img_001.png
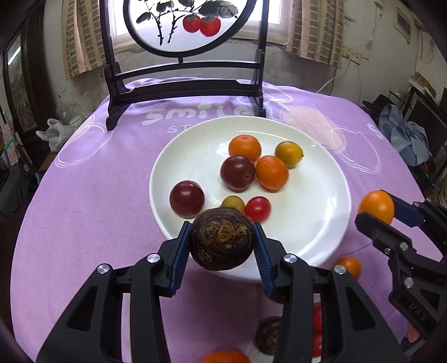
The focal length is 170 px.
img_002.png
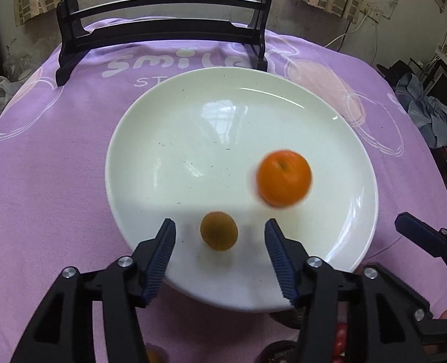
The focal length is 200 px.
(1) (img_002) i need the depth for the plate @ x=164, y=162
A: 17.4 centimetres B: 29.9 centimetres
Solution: A
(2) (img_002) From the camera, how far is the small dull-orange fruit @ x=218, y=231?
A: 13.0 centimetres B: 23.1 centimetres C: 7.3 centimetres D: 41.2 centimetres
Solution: A
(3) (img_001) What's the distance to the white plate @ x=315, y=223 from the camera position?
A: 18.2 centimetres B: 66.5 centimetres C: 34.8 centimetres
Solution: A
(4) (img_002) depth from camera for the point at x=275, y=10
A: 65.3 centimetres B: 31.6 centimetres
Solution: A
